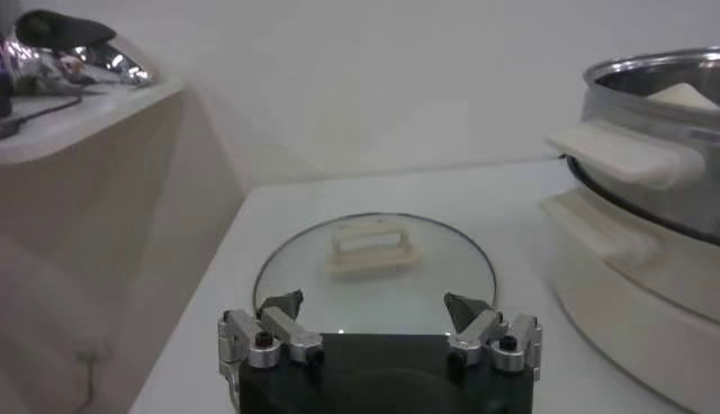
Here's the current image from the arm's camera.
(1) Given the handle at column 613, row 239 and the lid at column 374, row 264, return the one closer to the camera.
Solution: The handle.
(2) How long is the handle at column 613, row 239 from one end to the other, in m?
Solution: 0.083 m.
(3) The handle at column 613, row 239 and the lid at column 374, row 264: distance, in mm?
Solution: 232 mm.
